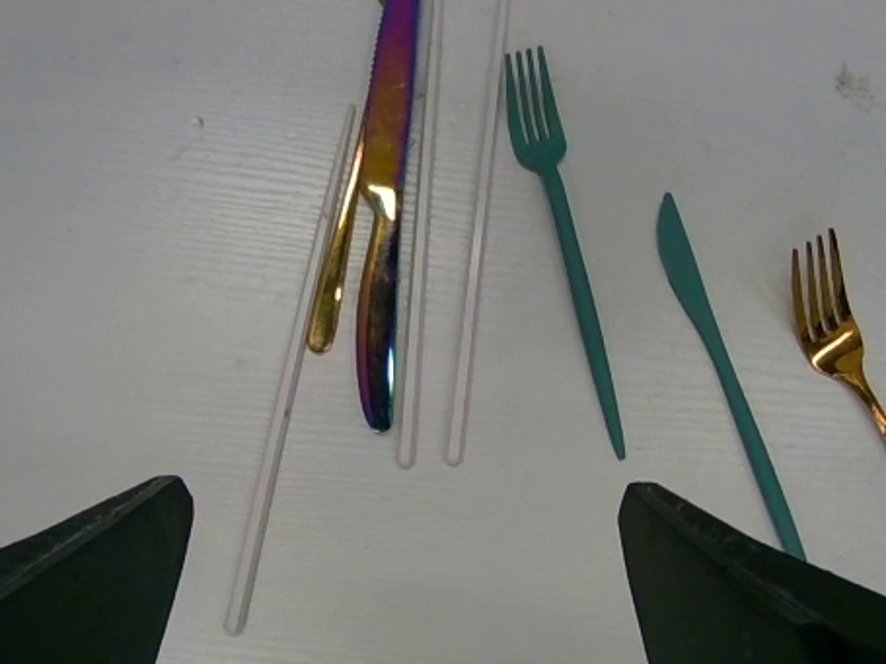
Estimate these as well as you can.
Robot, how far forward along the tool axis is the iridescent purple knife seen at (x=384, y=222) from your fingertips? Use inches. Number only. 7.3
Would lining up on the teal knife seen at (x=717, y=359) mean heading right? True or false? True
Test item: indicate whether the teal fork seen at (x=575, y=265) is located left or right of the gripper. right
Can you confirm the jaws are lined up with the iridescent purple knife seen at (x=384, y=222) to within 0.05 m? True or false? False
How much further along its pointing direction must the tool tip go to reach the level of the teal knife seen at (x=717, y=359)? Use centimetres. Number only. 14.6
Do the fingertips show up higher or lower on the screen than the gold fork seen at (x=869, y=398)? Lower
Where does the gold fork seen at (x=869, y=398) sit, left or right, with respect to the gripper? right
